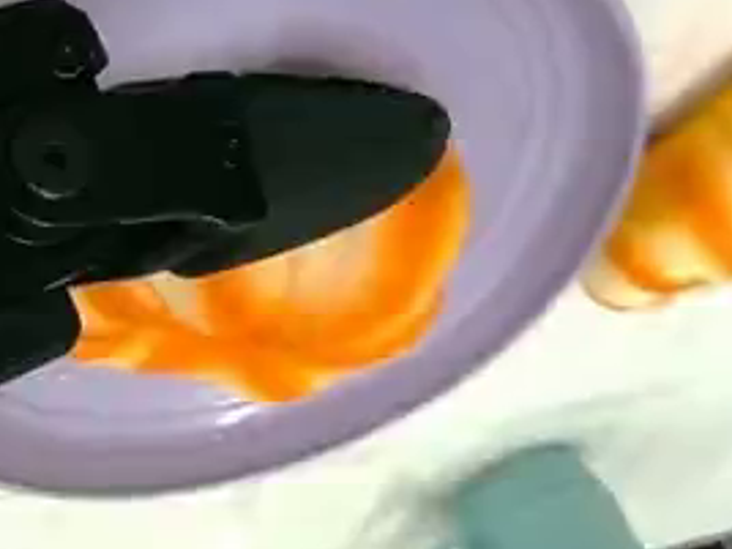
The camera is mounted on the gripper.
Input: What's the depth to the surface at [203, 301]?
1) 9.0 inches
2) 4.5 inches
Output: 1
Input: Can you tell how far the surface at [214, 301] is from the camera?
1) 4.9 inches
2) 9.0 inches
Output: 2
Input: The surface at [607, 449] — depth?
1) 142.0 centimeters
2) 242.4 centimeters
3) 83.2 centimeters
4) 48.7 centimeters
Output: 4
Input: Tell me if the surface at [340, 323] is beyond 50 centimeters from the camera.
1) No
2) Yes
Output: 1
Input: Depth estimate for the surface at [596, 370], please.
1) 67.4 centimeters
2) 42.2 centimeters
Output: 2
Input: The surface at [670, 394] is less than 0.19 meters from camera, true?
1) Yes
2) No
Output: 2
